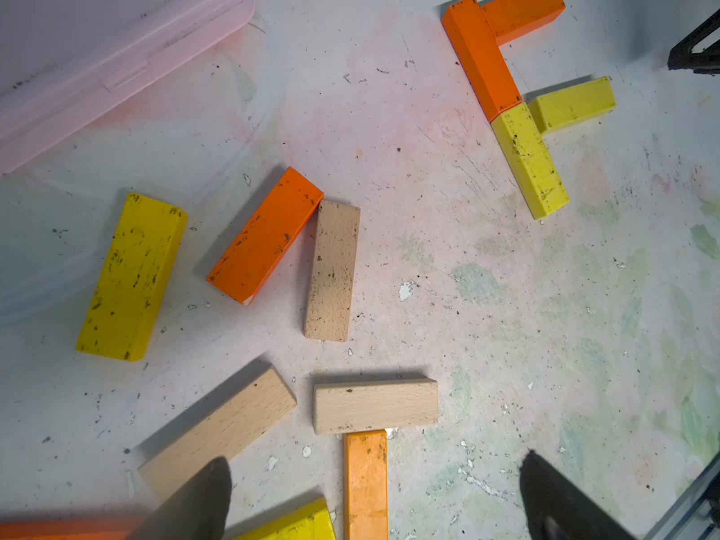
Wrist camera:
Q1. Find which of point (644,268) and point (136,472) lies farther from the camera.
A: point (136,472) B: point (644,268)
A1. B

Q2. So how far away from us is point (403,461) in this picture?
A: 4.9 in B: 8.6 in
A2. B

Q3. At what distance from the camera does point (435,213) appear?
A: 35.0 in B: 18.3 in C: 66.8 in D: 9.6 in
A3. D

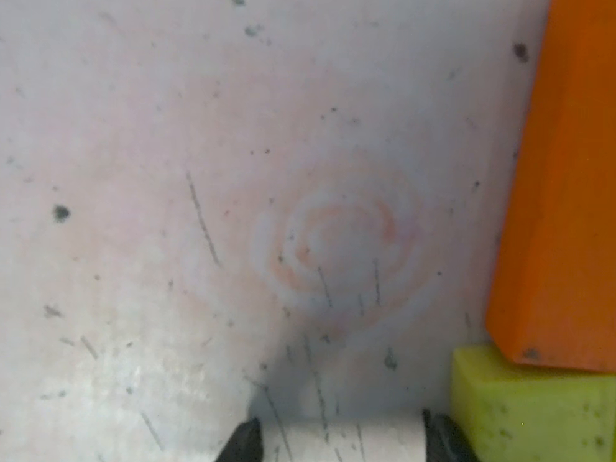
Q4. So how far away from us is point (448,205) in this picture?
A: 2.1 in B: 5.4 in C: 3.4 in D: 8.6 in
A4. C

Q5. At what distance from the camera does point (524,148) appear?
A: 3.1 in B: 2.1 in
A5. A

